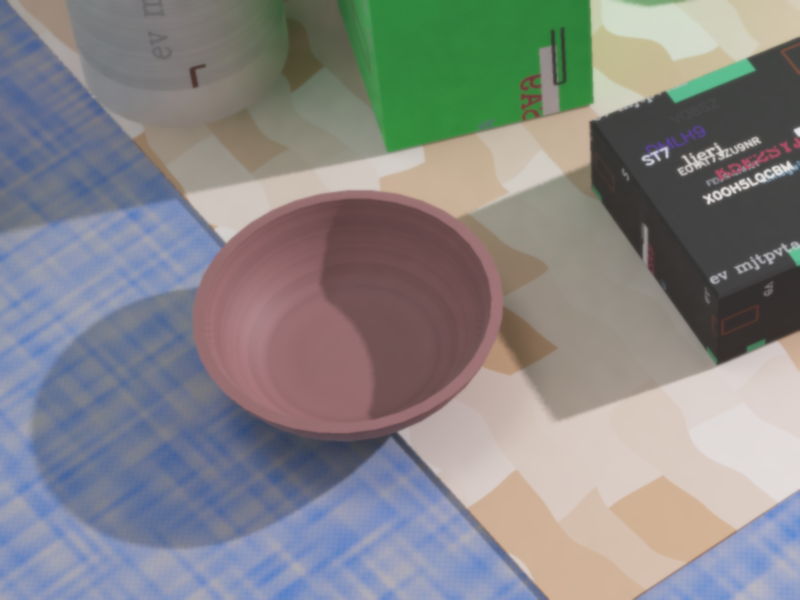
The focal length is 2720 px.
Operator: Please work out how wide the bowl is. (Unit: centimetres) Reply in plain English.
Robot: I'd say 7.9 cm.
